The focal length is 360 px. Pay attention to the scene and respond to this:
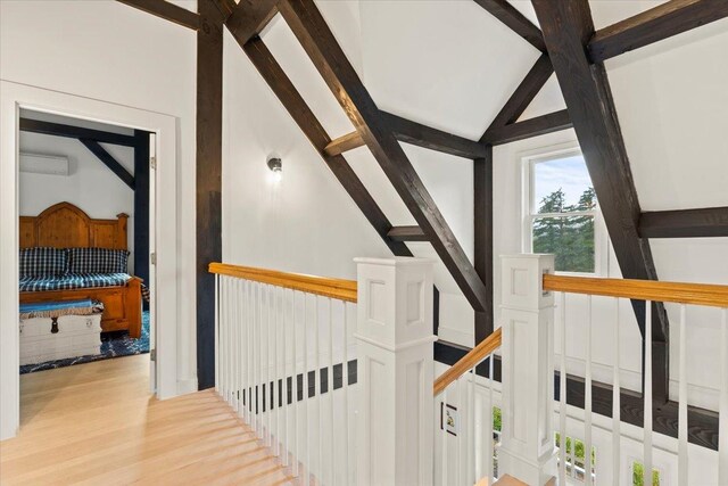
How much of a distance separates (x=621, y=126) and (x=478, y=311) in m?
2.05

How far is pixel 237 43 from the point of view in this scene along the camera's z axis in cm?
301

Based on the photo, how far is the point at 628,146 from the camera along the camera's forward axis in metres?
2.27

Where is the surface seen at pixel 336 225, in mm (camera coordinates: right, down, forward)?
(-280, -171, 3600)

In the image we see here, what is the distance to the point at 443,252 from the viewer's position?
10.5 ft

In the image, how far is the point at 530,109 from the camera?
123 inches

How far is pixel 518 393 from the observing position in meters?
1.58

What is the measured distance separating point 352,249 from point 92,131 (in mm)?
4673

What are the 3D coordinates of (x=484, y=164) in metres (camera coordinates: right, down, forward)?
(1.15, -0.75, 3.44)

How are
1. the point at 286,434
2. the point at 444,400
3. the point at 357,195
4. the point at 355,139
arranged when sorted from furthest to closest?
the point at 357,195
the point at 355,139
the point at 444,400
the point at 286,434

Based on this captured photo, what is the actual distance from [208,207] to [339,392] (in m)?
2.16

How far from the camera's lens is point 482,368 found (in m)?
3.76

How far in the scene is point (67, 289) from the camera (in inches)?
155

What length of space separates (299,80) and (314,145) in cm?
56

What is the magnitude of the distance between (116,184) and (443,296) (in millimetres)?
5764

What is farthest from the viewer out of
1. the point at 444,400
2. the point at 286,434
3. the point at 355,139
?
the point at 355,139

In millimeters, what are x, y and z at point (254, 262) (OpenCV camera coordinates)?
(-948, 167, 3096)

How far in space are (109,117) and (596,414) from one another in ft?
14.5

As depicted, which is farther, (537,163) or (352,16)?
(537,163)

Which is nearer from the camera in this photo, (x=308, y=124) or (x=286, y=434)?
(x=286, y=434)

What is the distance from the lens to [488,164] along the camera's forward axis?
346 cm

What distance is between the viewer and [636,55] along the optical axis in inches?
76.9

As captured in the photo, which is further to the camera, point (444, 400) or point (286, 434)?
point (444, 400)
